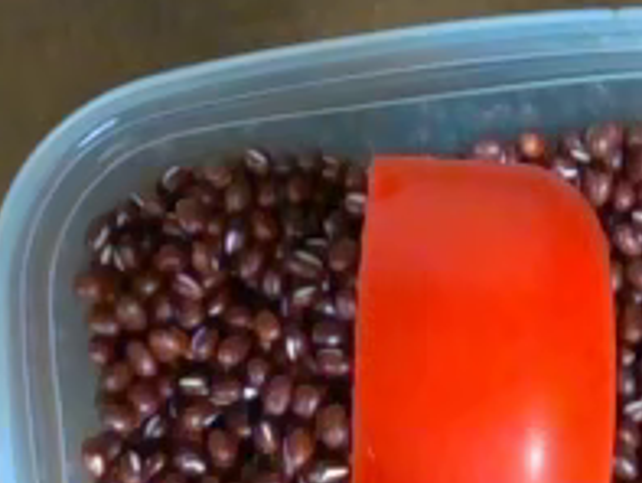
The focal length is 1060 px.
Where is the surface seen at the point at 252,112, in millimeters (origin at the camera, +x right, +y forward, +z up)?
(-12, 201, 24)

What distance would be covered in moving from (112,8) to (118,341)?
10.7 centimetres

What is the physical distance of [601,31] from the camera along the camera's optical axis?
0.186m

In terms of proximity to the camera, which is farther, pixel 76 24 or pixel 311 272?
pixel 76 24

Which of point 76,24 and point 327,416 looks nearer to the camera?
point 327,416

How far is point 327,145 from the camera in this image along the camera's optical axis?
8.50 inches

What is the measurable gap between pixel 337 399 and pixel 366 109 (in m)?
0.056

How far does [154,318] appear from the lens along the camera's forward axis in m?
0.212

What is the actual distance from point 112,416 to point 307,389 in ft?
0.128

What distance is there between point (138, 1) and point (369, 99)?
10.6 centimetres

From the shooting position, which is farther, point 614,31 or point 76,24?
point 76,24

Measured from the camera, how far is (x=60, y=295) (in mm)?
204

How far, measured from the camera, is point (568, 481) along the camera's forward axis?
9.6cm

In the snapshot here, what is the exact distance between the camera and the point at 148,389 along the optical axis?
212 millimetres

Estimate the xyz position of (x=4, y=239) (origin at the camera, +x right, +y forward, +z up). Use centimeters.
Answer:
(-5.7, 19.6, 0.0)

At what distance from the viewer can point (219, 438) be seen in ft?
0.678

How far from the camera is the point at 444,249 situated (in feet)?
0.333

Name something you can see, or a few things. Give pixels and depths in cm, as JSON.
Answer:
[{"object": "red scoop", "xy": [480, 389], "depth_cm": 9.7}, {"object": "beans", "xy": [197, 403], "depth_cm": 21.1}]
